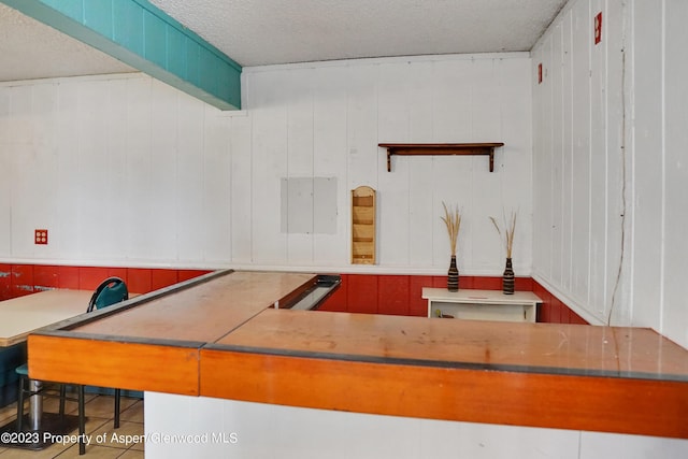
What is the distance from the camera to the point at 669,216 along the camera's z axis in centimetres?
118

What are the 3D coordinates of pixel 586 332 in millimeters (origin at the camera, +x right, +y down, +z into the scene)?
(676, 288, 1160)

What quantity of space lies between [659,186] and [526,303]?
147 centimetres

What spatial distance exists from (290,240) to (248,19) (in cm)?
150

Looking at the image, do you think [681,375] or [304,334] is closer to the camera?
[681,375]

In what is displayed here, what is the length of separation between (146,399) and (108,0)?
171 cm

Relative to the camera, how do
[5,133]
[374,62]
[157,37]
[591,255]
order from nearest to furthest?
[591,255] < [157,37] < [374,62] < [5,133]

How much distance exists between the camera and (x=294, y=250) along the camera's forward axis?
3.14 metres

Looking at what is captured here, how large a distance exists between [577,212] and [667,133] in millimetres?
793

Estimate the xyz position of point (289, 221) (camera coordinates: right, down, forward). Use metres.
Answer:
(-0.41, -0.06, 3.14)

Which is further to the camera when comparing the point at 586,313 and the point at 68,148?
the point at 68,148

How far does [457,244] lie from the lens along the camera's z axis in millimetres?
2936

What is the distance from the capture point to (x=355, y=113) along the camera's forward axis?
3029 mm

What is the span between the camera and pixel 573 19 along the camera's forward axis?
6.64 ft

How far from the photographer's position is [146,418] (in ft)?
4.62

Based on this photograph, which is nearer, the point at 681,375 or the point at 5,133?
the point at 681,375

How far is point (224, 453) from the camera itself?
4.49 feet

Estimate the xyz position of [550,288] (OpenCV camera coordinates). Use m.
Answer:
(1.18, 0.34, 2.38)

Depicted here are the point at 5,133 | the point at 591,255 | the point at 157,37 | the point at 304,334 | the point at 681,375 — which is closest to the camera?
the point at 681,375

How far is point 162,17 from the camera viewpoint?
223 cm

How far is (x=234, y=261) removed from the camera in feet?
10.6

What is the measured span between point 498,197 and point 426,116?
0.76 metres

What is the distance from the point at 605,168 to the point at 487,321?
0.86 meters
